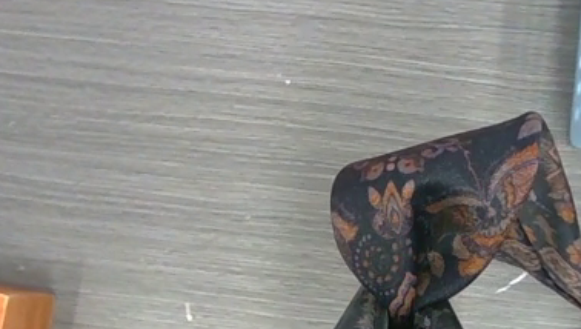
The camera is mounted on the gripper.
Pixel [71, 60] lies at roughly 16.8 in from the camera.
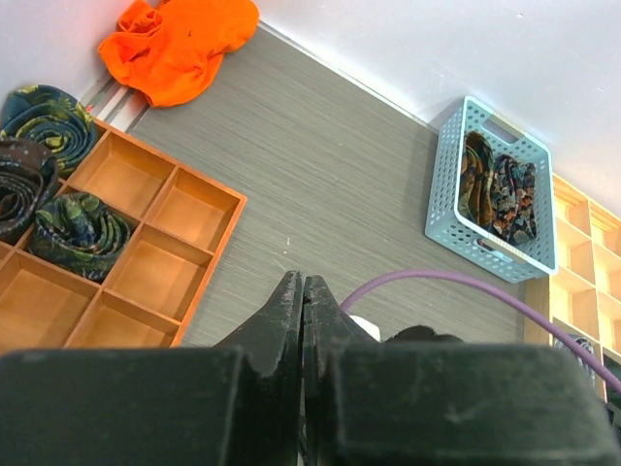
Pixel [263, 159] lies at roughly 23.8 in from the camera.
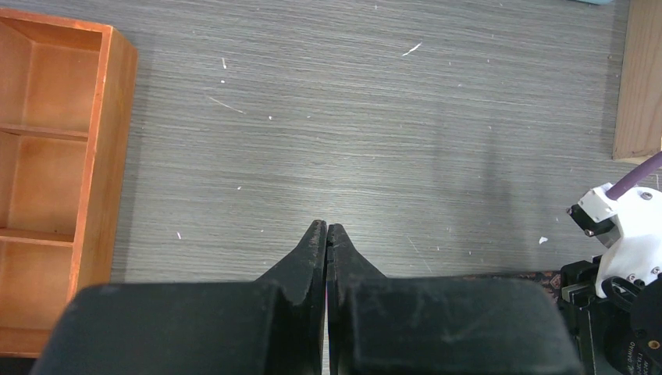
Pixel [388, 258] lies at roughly 13.1 in from the camera.
